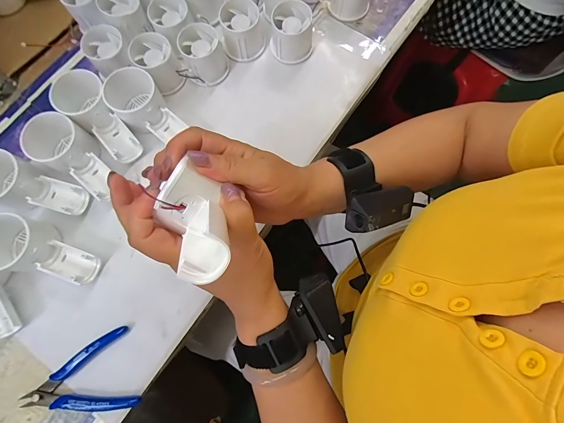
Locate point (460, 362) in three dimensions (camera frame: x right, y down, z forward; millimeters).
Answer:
(105, 89, 179)

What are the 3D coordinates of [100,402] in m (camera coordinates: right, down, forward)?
(-0.189, 0.198, 0.316)

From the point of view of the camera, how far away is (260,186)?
0.777 ft

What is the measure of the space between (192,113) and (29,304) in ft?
0.964

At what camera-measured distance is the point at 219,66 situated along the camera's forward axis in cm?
40.2

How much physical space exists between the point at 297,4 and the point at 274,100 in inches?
4.64

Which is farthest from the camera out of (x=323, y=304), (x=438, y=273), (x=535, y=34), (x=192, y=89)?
(x=535, y=34)

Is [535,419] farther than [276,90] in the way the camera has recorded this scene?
No

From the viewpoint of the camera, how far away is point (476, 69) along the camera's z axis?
803 millimetres

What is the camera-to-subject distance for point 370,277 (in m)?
0.364

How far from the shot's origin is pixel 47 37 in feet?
1.366

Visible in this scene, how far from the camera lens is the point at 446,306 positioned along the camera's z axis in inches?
8.13

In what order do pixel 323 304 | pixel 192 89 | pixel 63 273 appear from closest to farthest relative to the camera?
pixel 323 304 → pixel 63 273 → pixel 192 89

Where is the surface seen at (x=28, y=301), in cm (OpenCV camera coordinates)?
(-28.8, 10.2, 34.5)

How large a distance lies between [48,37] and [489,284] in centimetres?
57.9

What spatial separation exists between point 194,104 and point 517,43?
704 millimetres

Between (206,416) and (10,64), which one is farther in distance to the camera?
(206,416)

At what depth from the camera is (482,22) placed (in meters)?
0.638

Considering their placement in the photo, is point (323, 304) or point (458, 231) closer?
point (458, 231)

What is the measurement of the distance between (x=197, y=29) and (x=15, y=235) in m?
0.330

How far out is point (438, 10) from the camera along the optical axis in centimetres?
65.8

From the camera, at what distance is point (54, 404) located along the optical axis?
0.316 meters

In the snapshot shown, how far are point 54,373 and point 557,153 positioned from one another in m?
0.504
